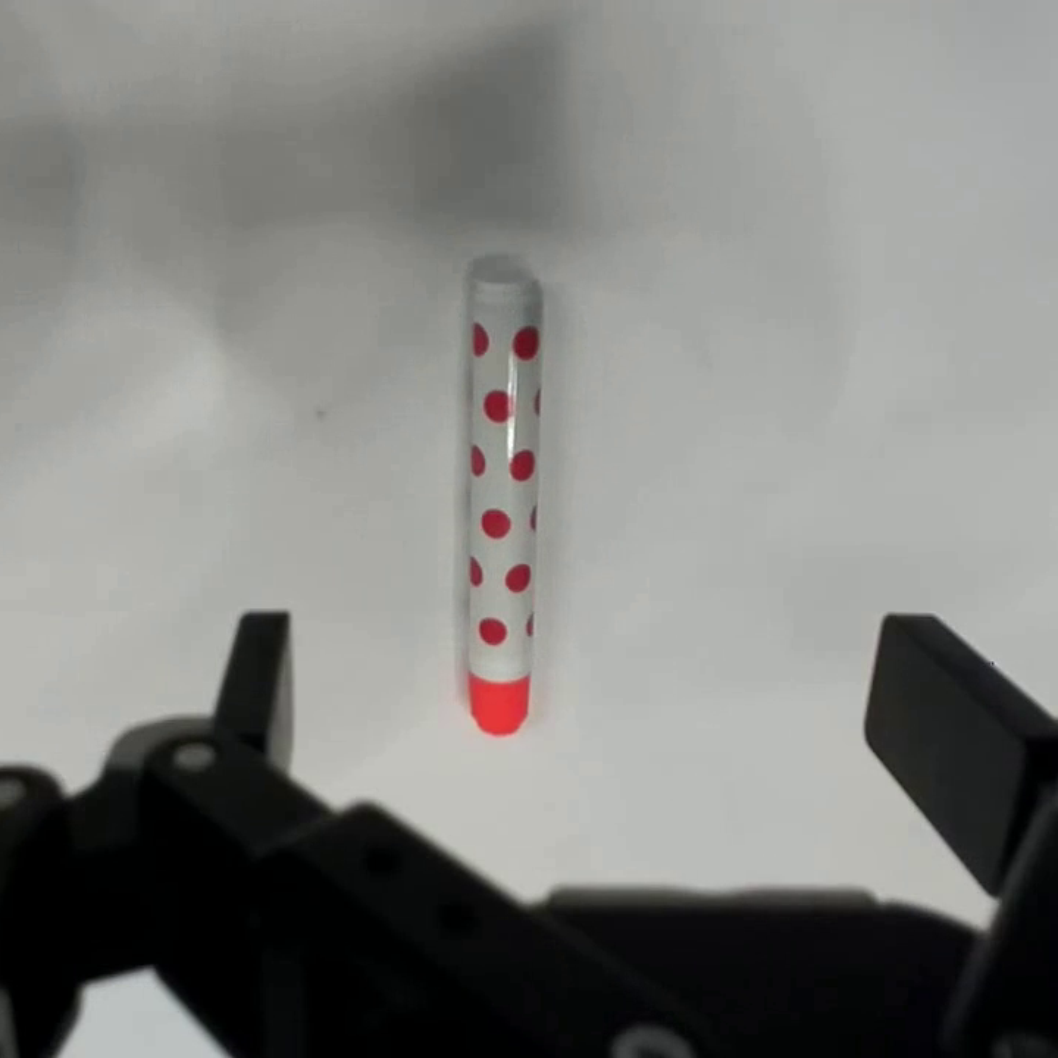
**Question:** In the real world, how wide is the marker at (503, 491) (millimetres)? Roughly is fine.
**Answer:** 19 mm

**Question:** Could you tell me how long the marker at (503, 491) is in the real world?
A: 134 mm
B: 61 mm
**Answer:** A

